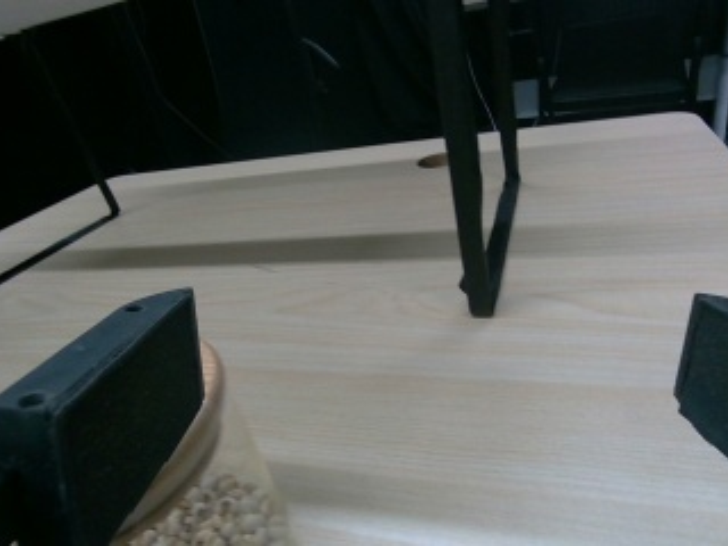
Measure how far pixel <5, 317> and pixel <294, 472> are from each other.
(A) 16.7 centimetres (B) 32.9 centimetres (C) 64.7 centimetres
(B)
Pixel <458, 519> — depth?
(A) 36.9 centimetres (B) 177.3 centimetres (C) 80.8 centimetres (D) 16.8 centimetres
(D)
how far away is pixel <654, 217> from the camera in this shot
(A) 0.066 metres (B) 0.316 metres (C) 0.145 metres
(B)
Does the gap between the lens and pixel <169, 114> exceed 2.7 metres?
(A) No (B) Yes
(A)
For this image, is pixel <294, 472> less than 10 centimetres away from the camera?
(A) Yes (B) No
(B)
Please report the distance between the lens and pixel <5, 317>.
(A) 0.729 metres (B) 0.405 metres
(B)
